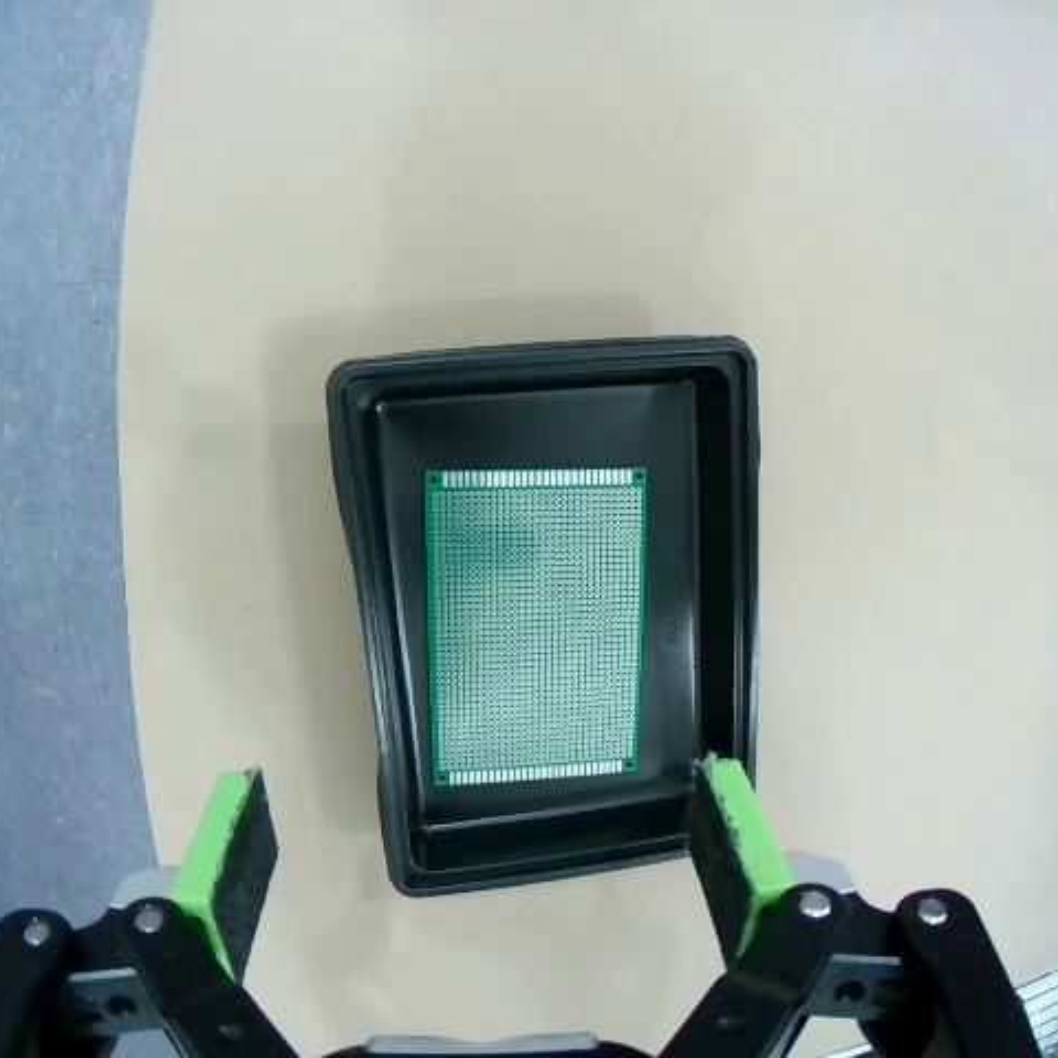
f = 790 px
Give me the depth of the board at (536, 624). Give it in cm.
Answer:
28.4 cm
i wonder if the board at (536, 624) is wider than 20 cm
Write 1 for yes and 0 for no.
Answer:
0
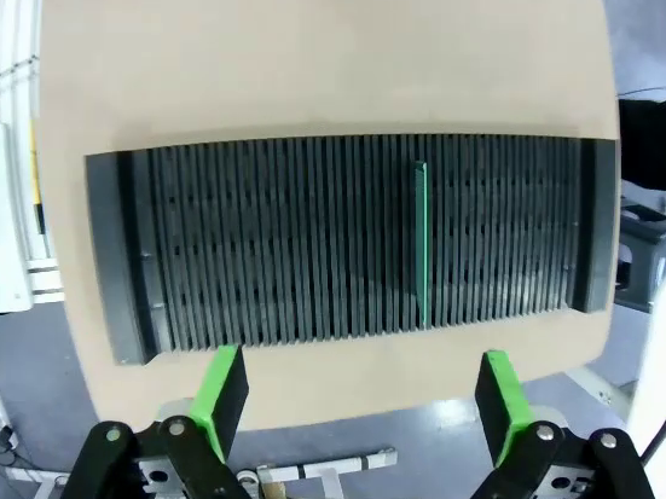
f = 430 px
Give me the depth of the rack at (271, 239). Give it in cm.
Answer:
35.5 cm
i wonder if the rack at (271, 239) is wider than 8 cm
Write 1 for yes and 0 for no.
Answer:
1
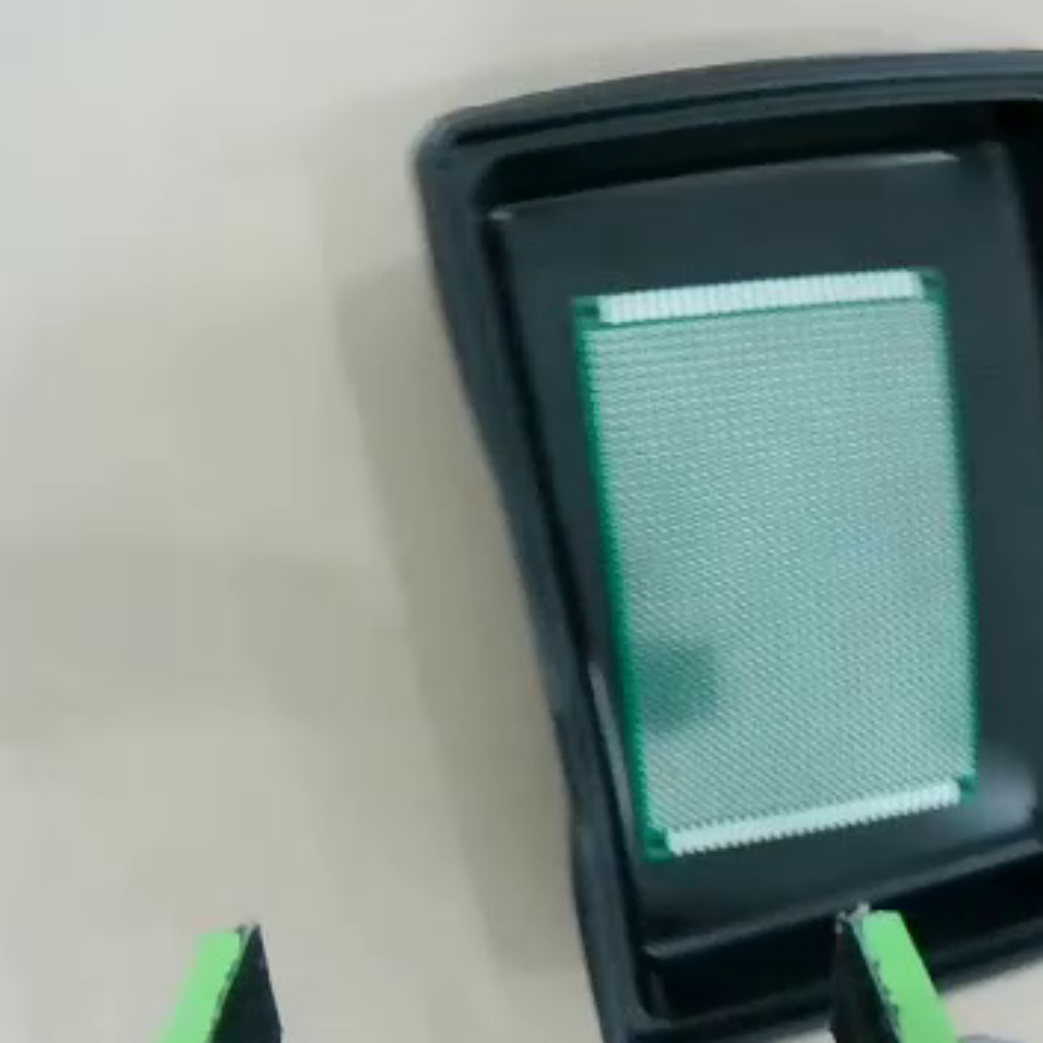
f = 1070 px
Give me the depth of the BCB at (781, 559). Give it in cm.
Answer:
22.2 cm
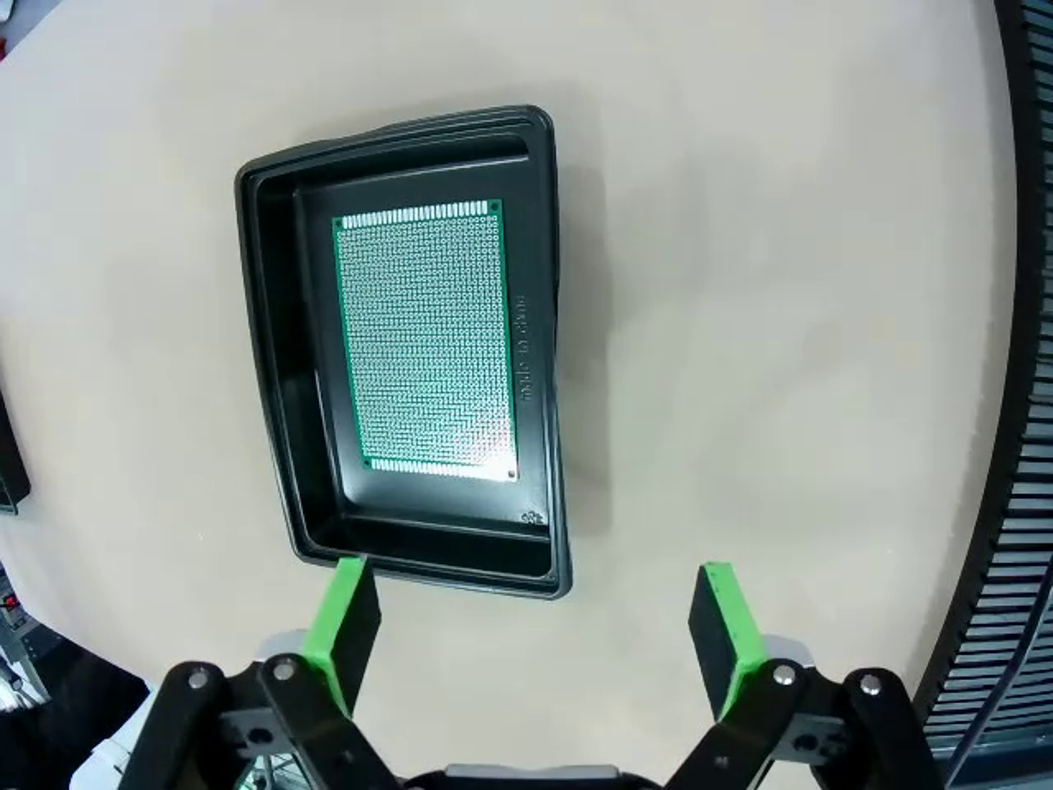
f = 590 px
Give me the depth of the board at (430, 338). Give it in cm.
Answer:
24.9 cm
